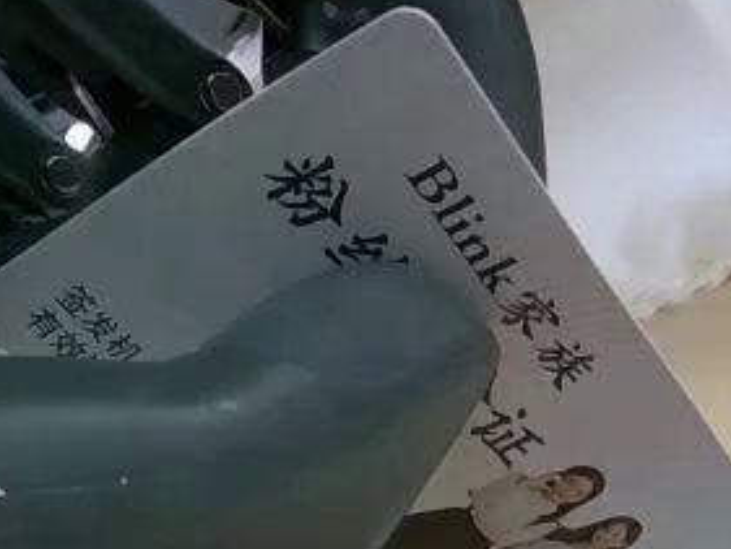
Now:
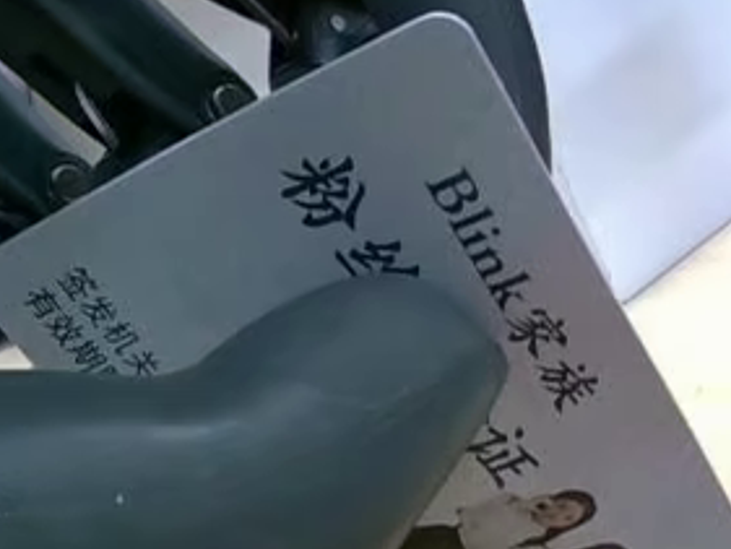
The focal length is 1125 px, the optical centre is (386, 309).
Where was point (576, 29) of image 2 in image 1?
out of view
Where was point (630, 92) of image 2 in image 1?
out of view
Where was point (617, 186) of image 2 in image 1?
out of view
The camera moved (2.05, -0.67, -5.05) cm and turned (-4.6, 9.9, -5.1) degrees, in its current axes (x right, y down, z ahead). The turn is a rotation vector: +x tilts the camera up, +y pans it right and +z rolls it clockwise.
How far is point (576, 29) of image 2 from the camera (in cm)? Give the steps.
In image 1: out of view, so can't triangulate
Estimated depth ≈ 41.9 cm
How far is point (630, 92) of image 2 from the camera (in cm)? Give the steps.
In image 1: out of view, so can't triangulate
Estimated depth ≈ 43.4 cm
